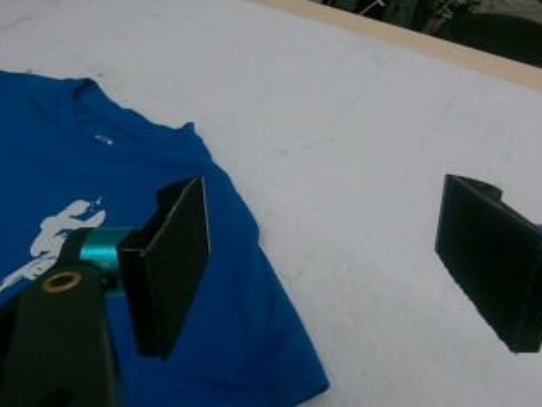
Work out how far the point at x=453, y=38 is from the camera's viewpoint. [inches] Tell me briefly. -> Along the camera's viewing axis, the point at x=453, y=38 is 32.8 inches out.
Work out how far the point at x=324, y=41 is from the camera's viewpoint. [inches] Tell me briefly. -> Along the camera's viewing axis, the point at x=324, y=41 is 15.4 inches out.
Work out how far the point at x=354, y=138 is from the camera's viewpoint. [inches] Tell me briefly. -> Along the camera's viewing axis, the point at x=354, y=138 is 11.6 inches out.
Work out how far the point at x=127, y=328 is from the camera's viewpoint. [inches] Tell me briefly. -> Along the camera's viewing axis, the point at x=127, y=328 is 7.9 inches out.
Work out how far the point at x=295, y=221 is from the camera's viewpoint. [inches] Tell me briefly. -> Along the camera's viewing axis, the point at x=295, y=221 is 9.7 inches out.
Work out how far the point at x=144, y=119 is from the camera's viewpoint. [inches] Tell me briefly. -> Along the camera's viewing axis, the point at x=144, y=119 is 12.4 inches out.
